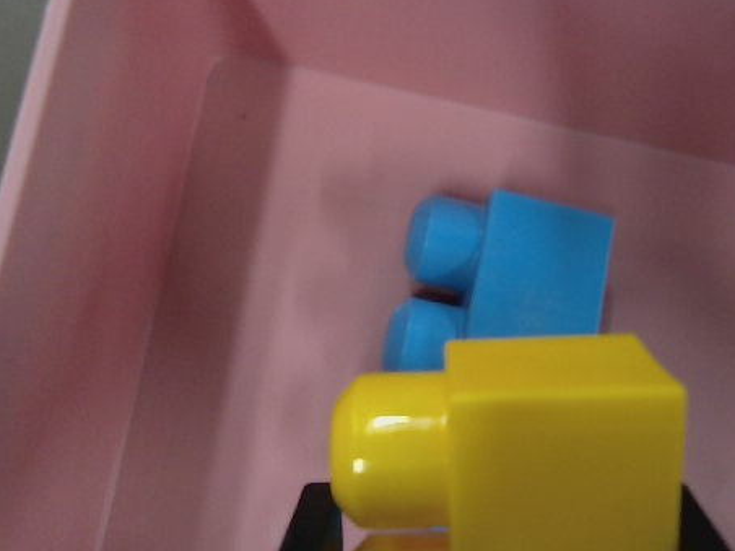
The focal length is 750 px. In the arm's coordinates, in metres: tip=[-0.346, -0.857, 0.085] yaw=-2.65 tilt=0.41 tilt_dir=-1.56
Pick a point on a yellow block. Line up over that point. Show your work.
Yellow block: at (513, 475)
Going straight down, the gripper lands at: (503, 512)
Offset right in the image ≈ -0.009 m
Offset up in the image ≈ 0.009 m
Image right, in the arm's axes = (cos(yaw), sin(yaw)) = (cos(-2.65), sin(-2.65)) = (-0.882, -0.472)
Image up, in the arm's axes = (-sin(yaw), cos(yaw)) = (0.472, -0.882)
Move = offset right × image right + offset up × image up = -0.009 × (-0.882, -0.472) + 0.009 × (0.472, -0.882) = (0.012, -0.004) m
Target = tip + move = (-0.346, -0.857) + (0.012, -0.004) = (-0.334, -0.861) m
Length of the move = √(0.012² + (-0.004)²) = 0.013 m
Lined up already (within 0.02 m)? 0.013 < 0.02, so yes
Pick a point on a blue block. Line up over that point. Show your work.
Blue block: at (532, 270)
Going straight down, the gripper lands at: (503, 512)
Offset right in the image ≈ 0.023 m
Offset up in the image ≈ 0.062 m
Image right, in the arm's axes = (cos(yaw), sin(yaw)) = (cos(-2.65), sin(-2.65)) = (-0.882, -0.472)
Image up, in the arm's axes = (-sin(yaw), cos(yaw)) = (0.472, -0.882)
Move = offset right × image right + offset up × image up = 0.023 × (-0.882, -0.472) + 0.062 × (0.472, -0.882) = (0.009, -0.066) m
Target = tip + move = (-0.346, -0.857) + (0.009, -0.066) = (-0.337, -0.923) m
Length of the move = √(0.009² + (-0.066)²) = 0.067 m
Lined up already (within 0.02 m)? 0.067 ≥ 0.02, so no
